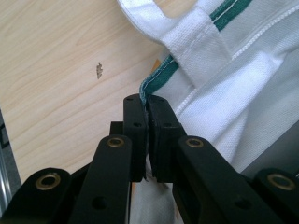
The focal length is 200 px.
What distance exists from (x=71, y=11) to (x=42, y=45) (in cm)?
4.7

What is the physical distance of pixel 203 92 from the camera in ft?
0.31

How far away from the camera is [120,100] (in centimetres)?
17.4

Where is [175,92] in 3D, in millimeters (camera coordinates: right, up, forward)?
(11, 8, 90)

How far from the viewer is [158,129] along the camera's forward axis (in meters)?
0.08

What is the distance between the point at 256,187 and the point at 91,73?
16.1 centimetres

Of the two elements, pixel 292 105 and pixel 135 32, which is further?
pixel 135 32

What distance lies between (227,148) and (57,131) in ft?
0.47

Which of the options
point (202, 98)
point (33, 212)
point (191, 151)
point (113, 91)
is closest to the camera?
point (33, 212)

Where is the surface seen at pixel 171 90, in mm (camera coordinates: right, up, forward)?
(9, 9, 89)

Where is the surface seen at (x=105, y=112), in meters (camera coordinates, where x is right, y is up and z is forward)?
(-0.039, 0.000, 0.174)

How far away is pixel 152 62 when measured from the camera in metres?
0.18

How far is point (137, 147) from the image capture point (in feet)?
0.27

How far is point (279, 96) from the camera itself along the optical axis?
0.14 m

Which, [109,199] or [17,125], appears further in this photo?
[17,125]

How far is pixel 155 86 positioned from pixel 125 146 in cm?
2.8

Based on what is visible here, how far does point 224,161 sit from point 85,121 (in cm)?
13.6

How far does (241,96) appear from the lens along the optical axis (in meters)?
0.10

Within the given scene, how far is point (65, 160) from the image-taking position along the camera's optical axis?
17.1 centimetres

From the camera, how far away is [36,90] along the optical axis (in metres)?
0.19

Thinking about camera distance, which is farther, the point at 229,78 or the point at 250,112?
the point at 250,112

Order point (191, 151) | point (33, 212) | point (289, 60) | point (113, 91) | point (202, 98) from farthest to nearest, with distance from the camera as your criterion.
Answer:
point (113, 91)
point (289, 60)
point (202, 98)
point (191, 151)
point (33, 212)

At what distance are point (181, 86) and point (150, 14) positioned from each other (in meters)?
0.06
